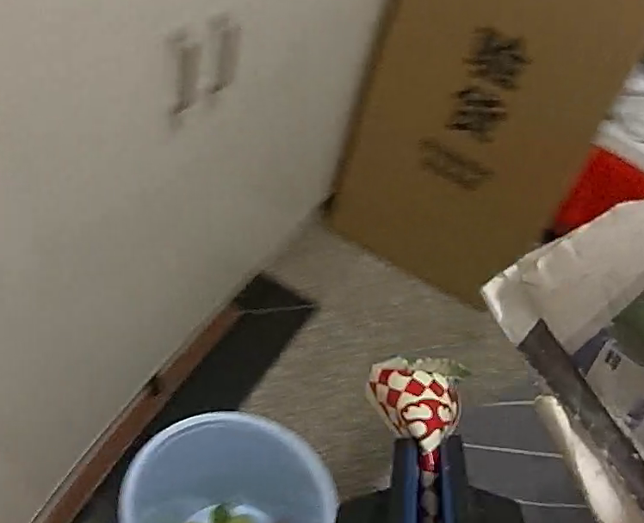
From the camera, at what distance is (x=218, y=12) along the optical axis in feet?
1.82

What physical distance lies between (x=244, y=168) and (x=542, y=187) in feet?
1.87

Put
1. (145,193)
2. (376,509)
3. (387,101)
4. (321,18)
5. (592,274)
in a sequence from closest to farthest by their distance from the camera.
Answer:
(376,509)
(592,274)
(145,193)
(321,18)
(387,101)

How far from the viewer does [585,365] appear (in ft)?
0.45

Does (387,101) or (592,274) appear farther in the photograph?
(387,101)

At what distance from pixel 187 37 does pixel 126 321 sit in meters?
0.39

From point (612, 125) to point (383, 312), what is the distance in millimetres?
797

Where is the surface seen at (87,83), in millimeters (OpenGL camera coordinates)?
(-224, 168, -443)

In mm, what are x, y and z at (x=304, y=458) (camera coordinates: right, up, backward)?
(-26, -232, -600)

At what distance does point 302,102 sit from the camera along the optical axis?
2.864 feet

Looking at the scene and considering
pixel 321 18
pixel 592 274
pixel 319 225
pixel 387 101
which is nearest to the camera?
pixel 592 274

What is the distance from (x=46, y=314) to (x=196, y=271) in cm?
33.2

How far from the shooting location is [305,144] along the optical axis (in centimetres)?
98.0

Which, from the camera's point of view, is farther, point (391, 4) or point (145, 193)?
point (391, 4)

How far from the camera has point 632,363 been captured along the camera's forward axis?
125 mm

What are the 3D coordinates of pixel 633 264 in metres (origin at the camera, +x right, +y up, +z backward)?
(0.086, 0.001, -0.130)

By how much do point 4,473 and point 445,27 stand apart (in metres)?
0.98

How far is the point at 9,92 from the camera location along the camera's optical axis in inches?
14.34

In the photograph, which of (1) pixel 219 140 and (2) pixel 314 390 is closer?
(1) pixel 219 140

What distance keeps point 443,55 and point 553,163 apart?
293 millimetres

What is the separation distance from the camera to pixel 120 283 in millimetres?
656

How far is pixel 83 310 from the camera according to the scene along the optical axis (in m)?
0.60

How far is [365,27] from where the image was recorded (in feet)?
2.99
